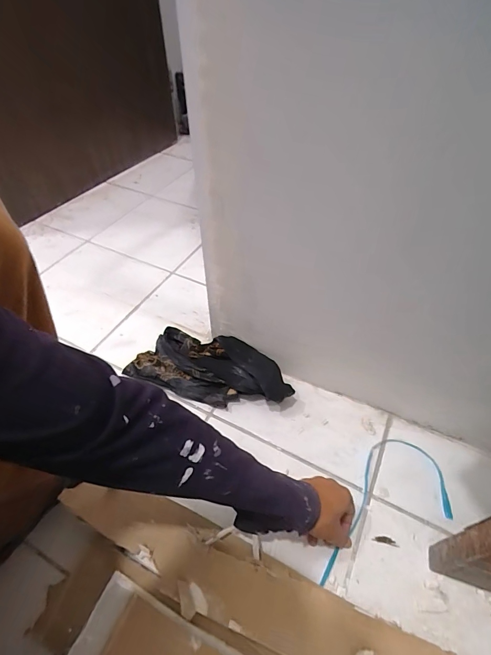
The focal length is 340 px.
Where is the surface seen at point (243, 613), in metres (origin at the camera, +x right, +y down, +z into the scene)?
(-0.003, 0.343, 0.410)

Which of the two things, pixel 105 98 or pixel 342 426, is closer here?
pixel 342 426

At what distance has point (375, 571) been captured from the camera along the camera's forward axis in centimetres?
48.6

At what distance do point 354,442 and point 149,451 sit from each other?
41.9 cm

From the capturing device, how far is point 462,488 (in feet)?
1.832

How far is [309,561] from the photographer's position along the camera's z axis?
1.620ft

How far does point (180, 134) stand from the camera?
1.604m

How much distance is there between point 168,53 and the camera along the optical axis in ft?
4.102

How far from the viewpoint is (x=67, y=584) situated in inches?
18.20

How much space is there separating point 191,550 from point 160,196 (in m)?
1.122

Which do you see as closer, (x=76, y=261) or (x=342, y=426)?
(x=342, y=426)

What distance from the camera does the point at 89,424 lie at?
10.88 inches

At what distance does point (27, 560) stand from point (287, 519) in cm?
38.5

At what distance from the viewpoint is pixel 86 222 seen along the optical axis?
1.103 m

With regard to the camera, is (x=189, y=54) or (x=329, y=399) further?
(x=329, y=399)

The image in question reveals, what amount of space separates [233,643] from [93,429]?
1.102 feet

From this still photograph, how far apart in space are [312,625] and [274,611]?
0.046 m

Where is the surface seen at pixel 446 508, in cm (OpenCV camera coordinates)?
(31.8, 28.6, 54.0)

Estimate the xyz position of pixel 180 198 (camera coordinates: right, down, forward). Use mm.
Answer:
(-234, -464, 1225)

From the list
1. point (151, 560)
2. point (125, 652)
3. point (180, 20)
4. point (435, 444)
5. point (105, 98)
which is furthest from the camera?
point (105, 98)

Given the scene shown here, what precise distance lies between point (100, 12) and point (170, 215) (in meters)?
0.518

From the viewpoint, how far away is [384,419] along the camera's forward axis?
2.086 feet

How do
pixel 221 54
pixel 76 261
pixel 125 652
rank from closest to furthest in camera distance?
pixel 221 54 → pixel 125 652 → pixel 76 261
